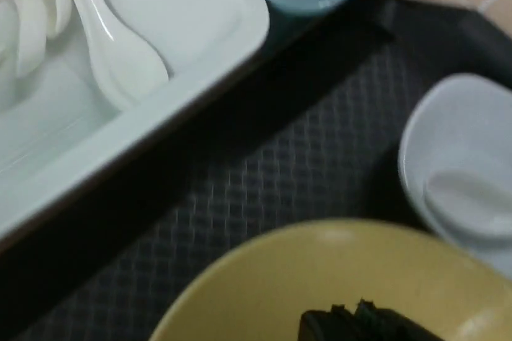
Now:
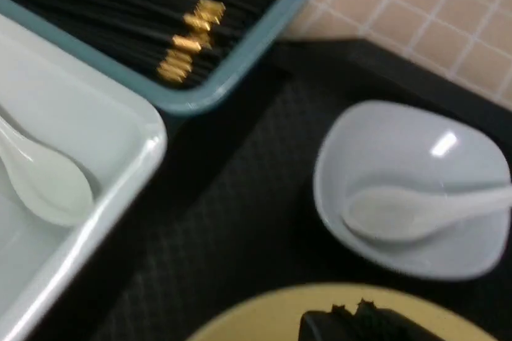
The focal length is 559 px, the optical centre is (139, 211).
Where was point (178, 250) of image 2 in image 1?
[239, 180]
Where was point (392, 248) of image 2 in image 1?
[467, 240]
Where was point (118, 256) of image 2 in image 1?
[177, 168]
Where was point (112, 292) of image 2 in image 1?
[162, 200]
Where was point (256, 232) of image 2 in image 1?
[324, 186]
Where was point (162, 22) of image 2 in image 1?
out of view
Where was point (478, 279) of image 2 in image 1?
out of view
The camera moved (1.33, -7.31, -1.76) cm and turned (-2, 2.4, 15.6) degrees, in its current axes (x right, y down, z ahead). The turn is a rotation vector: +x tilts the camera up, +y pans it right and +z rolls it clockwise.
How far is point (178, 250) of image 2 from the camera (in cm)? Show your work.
Same point in image 1: (239, 180)
Lens distortion: small
With the camera's turn undone = (239, 180) rotated by (2, -2.4, -15.6) degrees = (201, 138)
Disparity in y = 138 - 250 = -112 px
Pixels from centre = 138 - 211 = -73 px
Depth = (focal length · move down - pixels from centre · move ahead) / disparity = (559 · (-7.31) - (-73) · (-1.76)) / (-112) = (-4086.29 - 128.48) / (-112) = -4214.77 / (-112) = 37.6 cm
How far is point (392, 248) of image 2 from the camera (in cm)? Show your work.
Same point in image 1: (467, 240)
Lens distortion: small
With the camera's turn undone = (467, 240) rotated by (2, -2.4, -15.6) degrees = (430, 136)
Disparity in y = 136 - 248 = -112 px
Pixels from centre = 136 - 211 = -75 px
Depth = (focal length · move down - pixels from centre · move ahead) / disparity = (559 · (-7.31) - (-75) · (-1.76)) / (-112) = (-4086.29 - 132) / (-112) = -4218.29 / (-112) = 37.7 cm
